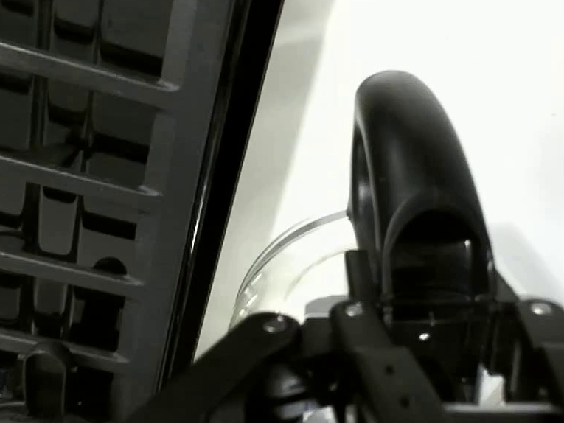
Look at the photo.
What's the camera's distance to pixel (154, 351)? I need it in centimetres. 30.4
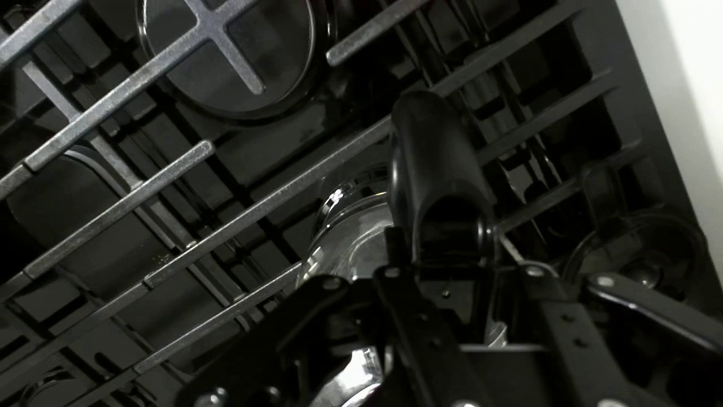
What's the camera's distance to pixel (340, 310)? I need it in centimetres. 11.4
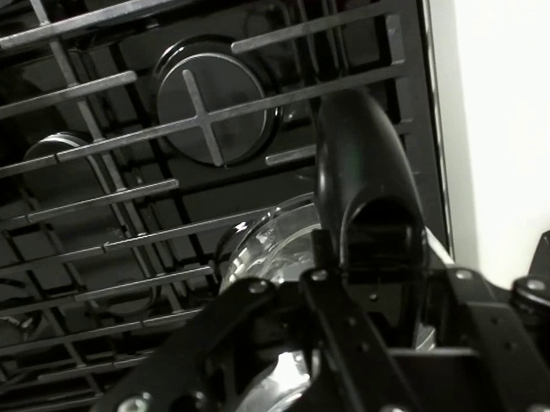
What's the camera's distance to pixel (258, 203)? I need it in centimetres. 47.5
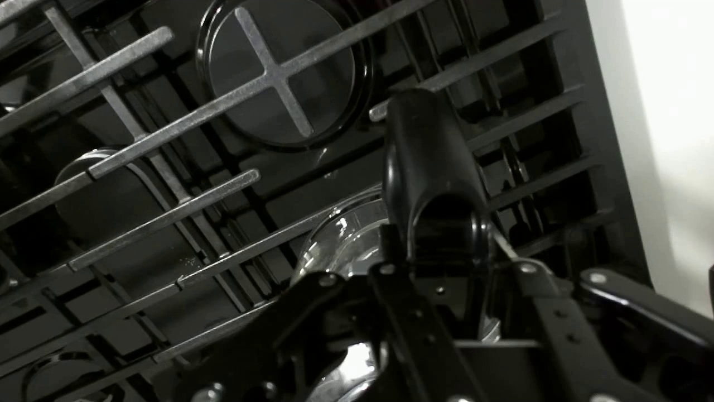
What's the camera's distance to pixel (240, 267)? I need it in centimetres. 32.1
